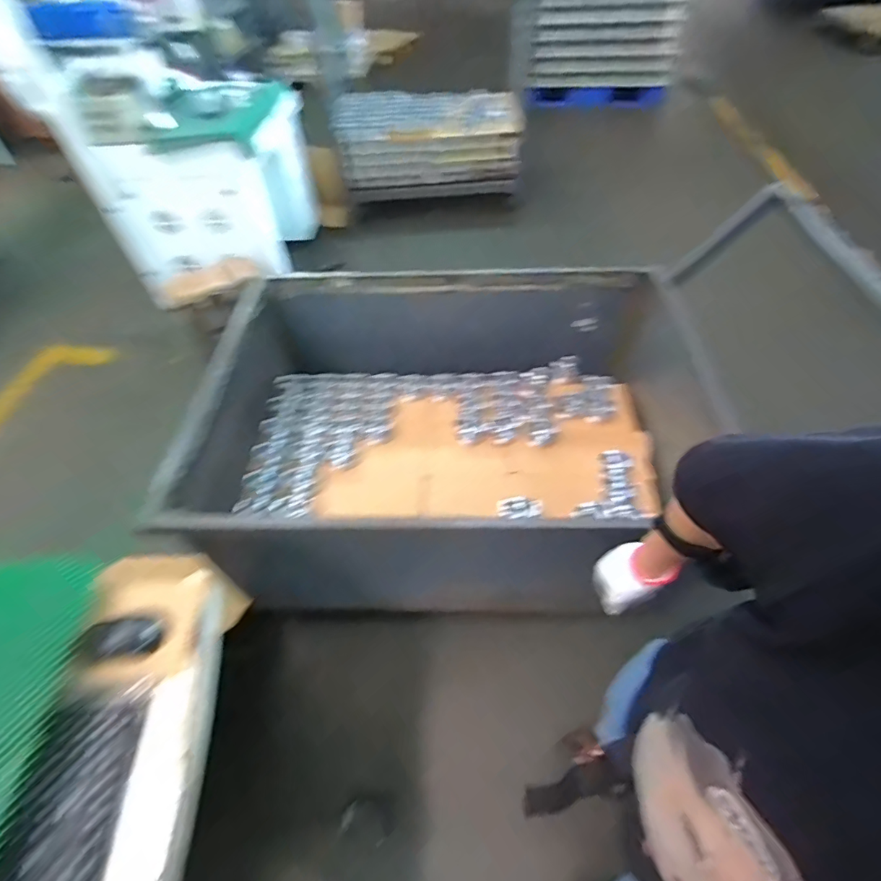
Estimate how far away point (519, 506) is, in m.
1.103
